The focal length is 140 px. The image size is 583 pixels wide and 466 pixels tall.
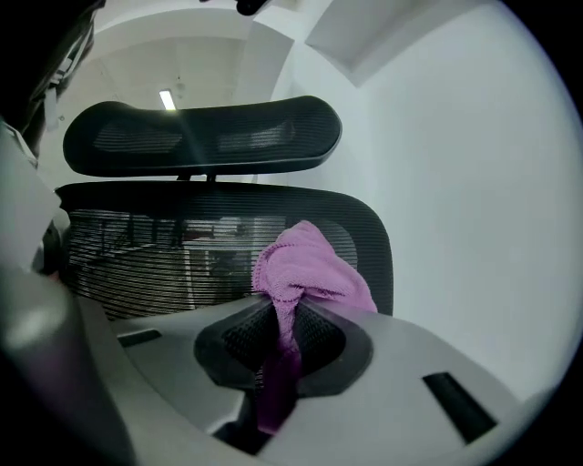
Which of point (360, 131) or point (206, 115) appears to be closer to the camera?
point (206, 115)

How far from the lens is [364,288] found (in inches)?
3.73

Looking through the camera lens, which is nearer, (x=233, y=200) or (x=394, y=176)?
(x=233, y=200)

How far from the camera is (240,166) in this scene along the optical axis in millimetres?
119

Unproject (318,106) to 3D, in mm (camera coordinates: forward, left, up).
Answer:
(130, -38, 146)

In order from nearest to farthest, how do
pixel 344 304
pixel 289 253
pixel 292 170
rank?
pixel 344 304 < pixel 289 253 < pixel 292 170

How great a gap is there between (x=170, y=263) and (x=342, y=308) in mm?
170

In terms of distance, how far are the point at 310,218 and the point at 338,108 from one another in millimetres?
255

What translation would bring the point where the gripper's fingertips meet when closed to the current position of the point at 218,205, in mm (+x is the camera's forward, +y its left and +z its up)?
(37, 70, 78)

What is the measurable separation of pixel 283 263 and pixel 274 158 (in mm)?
96

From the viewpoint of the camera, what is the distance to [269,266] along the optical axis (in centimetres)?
10.1

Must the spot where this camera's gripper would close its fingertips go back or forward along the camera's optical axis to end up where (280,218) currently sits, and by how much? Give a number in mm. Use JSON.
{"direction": "forward", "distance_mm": 50}

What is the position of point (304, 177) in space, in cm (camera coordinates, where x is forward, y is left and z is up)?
(19.7, -2.7, 7.4)

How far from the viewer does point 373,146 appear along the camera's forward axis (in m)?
0.242

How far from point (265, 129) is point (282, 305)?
16.6 centimetres

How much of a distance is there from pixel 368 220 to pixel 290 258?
127 mm

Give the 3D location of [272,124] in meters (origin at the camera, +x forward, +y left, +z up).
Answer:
(0.131, 0.016, 0.115)

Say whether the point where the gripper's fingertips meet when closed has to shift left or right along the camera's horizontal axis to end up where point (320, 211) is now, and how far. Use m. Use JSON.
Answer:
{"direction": "right", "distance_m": 0.049}

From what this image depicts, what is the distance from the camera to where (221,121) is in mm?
121

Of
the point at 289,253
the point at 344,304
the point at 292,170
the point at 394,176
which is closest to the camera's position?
the point at 344,304

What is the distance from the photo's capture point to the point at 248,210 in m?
0.151

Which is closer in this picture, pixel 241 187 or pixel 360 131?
pixel 241 187

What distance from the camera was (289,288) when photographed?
0.090 metres

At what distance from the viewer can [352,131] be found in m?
0.230

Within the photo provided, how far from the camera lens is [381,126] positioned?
0.719 feet

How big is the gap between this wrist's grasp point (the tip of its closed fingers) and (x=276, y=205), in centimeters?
9.5

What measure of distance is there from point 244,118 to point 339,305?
0.199 metres
